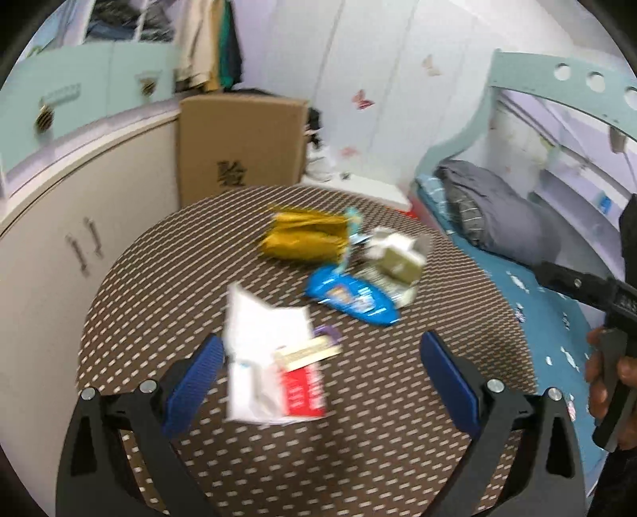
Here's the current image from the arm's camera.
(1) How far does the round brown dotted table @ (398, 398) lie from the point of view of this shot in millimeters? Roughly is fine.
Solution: 183 mm
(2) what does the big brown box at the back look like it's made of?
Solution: cardboard
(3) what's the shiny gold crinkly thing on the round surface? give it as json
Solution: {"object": "a gold-yellow wrapper or packet"}
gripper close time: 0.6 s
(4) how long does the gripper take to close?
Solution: 0.6 s
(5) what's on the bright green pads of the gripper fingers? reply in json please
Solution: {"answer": "the gripper pads aren't green, they're dark blue, and nothing is held between them"}
